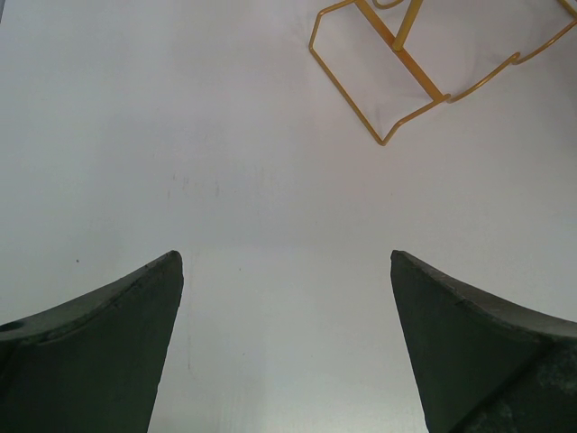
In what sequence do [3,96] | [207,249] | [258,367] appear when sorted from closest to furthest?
[258,367] < [207,249] < [3,96]

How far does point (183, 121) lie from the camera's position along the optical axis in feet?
1.239

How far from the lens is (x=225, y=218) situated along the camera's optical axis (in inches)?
13.81

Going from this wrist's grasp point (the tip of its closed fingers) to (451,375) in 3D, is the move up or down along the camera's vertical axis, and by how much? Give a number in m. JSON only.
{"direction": "down", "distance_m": 0.025}

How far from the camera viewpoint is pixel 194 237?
34.4 cm

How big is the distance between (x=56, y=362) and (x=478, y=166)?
414 mm

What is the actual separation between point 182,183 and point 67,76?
18.5 cm

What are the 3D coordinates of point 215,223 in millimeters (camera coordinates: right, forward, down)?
(-76, 349, 6)

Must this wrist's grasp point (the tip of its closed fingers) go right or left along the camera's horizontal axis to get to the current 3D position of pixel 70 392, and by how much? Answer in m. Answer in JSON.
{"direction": "left", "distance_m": 0.045}

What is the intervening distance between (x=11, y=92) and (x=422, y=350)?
467 millimetres

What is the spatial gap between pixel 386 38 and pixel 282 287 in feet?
0.917

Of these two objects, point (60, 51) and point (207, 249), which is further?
point (60, 51)

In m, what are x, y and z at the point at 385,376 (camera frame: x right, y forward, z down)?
(0.086, 0.319, 0.146)

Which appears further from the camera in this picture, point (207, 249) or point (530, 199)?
point (530, 199)

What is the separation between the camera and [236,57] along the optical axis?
40.4 centimetres

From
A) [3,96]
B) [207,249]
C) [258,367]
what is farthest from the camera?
[3,96]

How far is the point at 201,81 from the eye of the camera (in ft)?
1.288

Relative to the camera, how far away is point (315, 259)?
1.132ft

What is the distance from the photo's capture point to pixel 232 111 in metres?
0.384

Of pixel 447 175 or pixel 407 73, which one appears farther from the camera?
pixel 407 73

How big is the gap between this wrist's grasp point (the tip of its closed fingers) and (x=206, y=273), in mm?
205

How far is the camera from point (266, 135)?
0.379 m

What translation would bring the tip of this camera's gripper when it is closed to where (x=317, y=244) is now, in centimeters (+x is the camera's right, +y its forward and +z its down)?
(2.9, 20.0, 0.8)

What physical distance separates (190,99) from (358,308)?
0.283 metres

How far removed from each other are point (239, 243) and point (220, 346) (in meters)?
0.097

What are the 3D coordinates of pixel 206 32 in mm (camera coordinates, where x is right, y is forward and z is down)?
(-101, 412, -219)

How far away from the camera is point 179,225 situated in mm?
346
